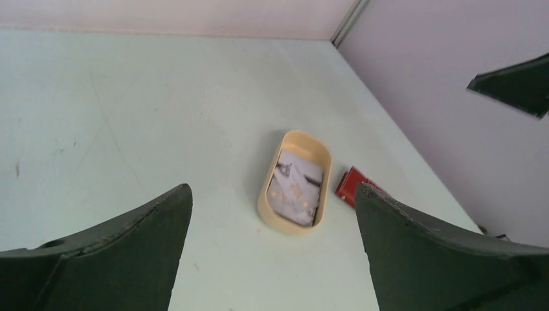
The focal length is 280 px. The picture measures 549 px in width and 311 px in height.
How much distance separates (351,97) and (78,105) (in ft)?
1.979

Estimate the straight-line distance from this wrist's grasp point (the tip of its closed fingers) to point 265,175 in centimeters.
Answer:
33.7

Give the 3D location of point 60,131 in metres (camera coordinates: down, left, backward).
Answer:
(-0.035, 0.301, -0.385)

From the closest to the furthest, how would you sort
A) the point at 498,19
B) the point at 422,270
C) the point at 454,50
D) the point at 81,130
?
1. the point at 422,270
2. the point at 81,130
3. the point at 498,19
4. the point at 454,50

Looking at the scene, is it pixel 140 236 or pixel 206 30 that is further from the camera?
pixel 206 30

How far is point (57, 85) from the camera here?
1.379 ft

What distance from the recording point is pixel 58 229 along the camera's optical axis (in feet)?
1.057

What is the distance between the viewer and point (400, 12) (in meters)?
0.752

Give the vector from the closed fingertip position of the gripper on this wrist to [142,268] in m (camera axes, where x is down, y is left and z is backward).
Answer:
(0.020, 0.044, 0.056)

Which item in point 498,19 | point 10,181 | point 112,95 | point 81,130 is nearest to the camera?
point 10,181

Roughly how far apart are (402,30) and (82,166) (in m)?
0.805

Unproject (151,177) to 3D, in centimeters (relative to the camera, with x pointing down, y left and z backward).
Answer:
(3.1, 18.0, -40.1)

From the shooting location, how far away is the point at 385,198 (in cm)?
11.5

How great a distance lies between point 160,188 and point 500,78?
45.2 cm

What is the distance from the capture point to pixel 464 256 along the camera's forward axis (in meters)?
0.063

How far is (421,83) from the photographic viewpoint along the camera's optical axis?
75.2 cm

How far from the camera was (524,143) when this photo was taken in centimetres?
61.1

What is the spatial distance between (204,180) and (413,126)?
0.634 m

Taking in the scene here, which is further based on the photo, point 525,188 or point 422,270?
point 525,188

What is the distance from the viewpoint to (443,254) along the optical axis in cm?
7.1

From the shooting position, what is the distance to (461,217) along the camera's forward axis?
2.138 feet

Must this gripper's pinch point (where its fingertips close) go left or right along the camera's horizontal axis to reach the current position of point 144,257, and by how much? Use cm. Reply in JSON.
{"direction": "left", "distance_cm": 4.4}

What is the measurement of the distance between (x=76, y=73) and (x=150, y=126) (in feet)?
0.484

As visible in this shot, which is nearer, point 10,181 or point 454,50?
point 10,181

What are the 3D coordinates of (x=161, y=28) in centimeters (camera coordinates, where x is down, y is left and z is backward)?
(-26.8, 23.9, -57.7)

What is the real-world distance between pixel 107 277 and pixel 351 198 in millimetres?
484

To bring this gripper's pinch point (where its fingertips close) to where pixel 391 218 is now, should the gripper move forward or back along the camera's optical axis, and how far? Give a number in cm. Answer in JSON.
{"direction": "back", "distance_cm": 4.6}
